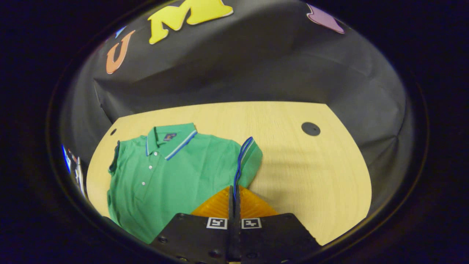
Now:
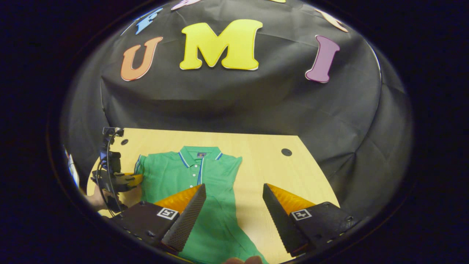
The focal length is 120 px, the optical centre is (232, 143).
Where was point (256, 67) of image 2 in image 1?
[231, 11]
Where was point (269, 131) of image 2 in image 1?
[283, 95]
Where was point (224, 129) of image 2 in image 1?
[215, 99]
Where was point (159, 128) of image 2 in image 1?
[150, 111]
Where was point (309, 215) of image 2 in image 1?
on the gripper
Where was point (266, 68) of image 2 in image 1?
[247, 10]
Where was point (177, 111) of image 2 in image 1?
[158, 88]
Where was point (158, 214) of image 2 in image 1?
on the gripper
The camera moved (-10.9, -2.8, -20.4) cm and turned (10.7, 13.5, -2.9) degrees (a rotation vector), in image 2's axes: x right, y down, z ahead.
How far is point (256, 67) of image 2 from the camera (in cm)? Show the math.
Match in image 1: (231, 11)
Lens distortion: too large to triangulate
Depth ≈ 38.6 cm
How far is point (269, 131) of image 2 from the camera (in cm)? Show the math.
Match in image 1: (283, 95)
Lens distortion: too large to triangulate
Depth ≈ 60.3 cm
